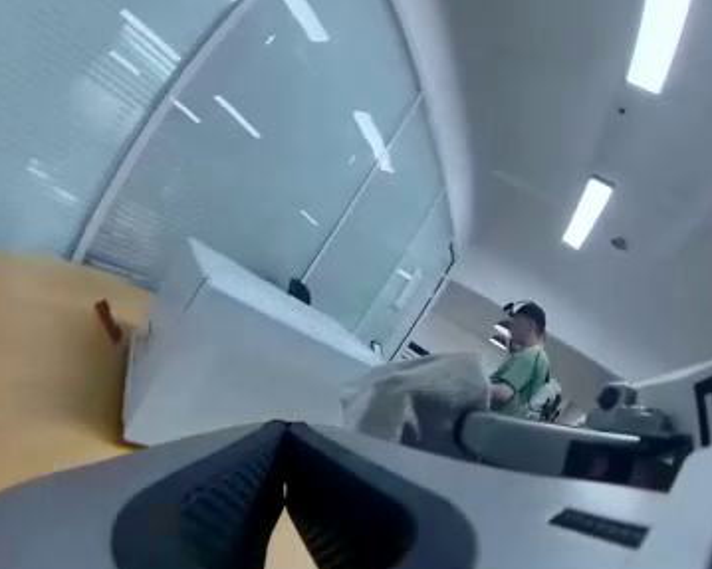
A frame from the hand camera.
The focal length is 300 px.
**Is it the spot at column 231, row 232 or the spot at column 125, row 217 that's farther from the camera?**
The spot at column 231, row 232, I'd say.

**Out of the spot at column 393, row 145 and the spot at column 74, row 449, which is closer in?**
The spot at column 74, row 449.

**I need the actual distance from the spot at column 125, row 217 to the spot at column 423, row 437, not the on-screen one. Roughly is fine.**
Around 37 inches, point to point.

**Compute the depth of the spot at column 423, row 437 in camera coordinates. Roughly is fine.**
About 7 inches.

